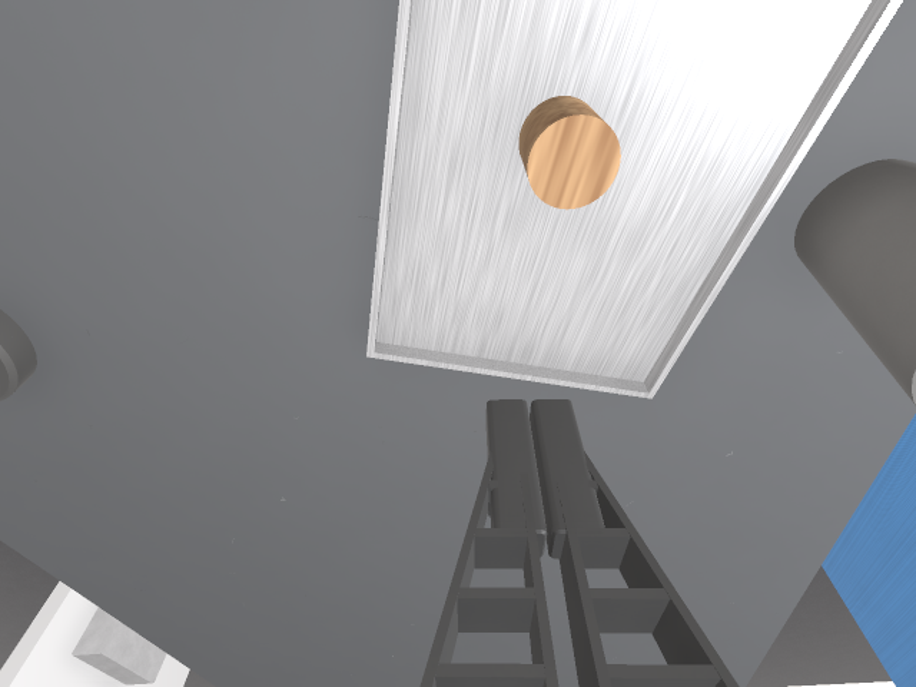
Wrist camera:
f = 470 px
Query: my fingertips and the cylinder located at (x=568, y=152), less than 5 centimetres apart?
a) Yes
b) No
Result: b
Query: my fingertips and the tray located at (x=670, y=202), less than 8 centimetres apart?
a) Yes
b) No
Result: b
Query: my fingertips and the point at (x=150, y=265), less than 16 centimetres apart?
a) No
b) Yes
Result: a
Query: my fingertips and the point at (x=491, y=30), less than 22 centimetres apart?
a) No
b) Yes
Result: b
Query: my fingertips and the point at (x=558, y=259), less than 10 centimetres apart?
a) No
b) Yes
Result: a
